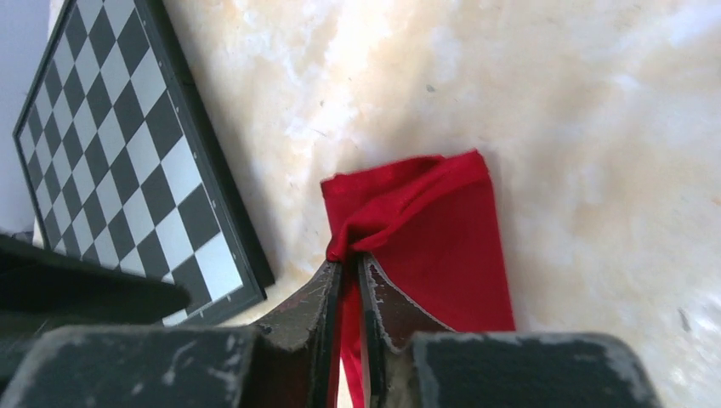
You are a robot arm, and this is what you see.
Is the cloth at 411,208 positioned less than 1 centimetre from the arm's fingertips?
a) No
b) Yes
a
